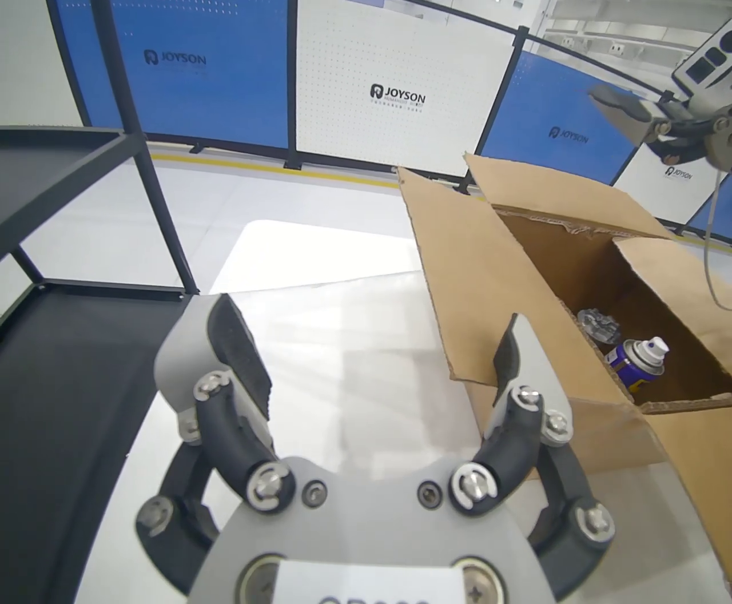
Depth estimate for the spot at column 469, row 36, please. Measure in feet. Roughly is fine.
6ft
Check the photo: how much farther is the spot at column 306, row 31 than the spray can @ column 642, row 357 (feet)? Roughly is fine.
4ft
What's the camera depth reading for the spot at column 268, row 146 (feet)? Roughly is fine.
7ft
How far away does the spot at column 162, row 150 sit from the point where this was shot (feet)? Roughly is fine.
6ft
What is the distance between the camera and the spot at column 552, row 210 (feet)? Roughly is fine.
1ft
